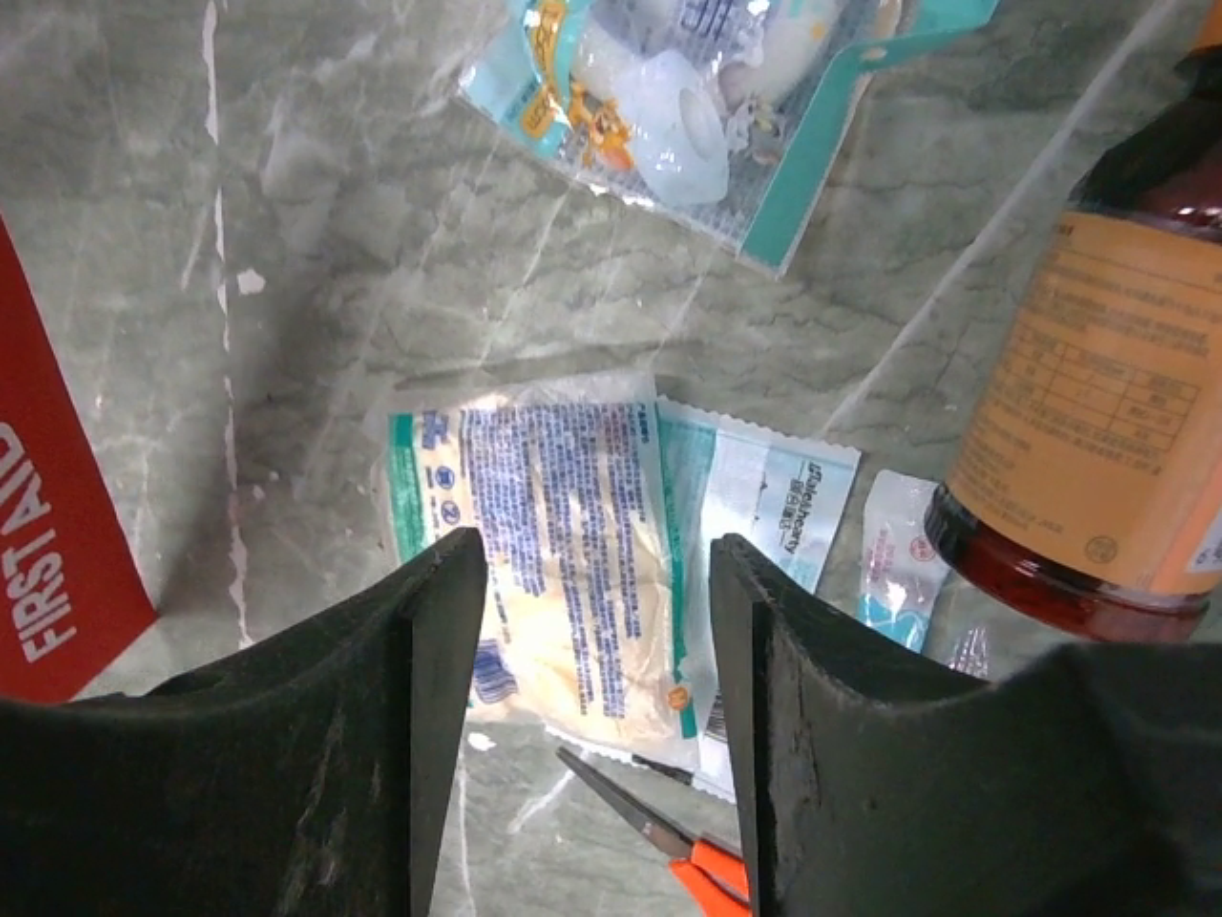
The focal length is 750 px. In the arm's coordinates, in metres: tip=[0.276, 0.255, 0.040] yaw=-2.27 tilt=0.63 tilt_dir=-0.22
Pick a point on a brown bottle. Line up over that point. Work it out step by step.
Brown bottle: pixel (1075, 507)
Spot straight below the gripper: (648, 491)
Offset right in the image ≈ 0.077 m
Offset up in the image ≈ 0.020 m (as if seen from straight overhead; perspective puts the point's pixel below the landing spot)
Image right, in the arm's axes = (cos(yaw), sin(yaw)) = (cos(-2.27), sin(-2.27)) = (-0.644, -0.765)
Image up, in the arm's axes = (-sin(yaw), cos(yaw)) = (0.765, -0.644)
Move = offset right · image right + offset up · image up = 0.077 · (-0.644, -0.765) + 0.020 · (0.765, -0.644) = (-0.034, -0.072) m
New position = tip + move = (0.276, 0.255) + (-0.034, -0.072) = (0.242, 0.183) m
Length of the move = √((-0.034)² + (-0.072)²) = 0.080 m
Lined up before the move (within 0.02 m)? 0.080 ≥ 0.02, so no
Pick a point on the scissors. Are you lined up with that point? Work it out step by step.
Scissors: pixel (711, 870)
Spot straight below the gripper: (648, 491)
Offset right in the image ≈ 0.019 m
Offset up in the image ≈ -0.111 m
Image right, in the arm's axes = (cos(yaw), sin(yaw)) = (cos(-2.27), sin(-2.27)) = (-0.644, -0.765)
Image up, in the arm's axes = (-sin(yaw), cos(yaw)) = (0.765, -0.644)
Move = offset right · image right + offset up · image up = 0.019 · (-0.644, -0.765) + (-0.111) · (0.765, -0.644) = (-0.097, 0.057) m
New position = tip + move = (0.276, 0.255) + (-0.097, 0.057) = (0.179, 0.312) m
Length of the move = √((-0.097)² + 0.057²) = 0.113 m
Lined up (within 0.02 m)? 0.113 ≥ 0.02, so no
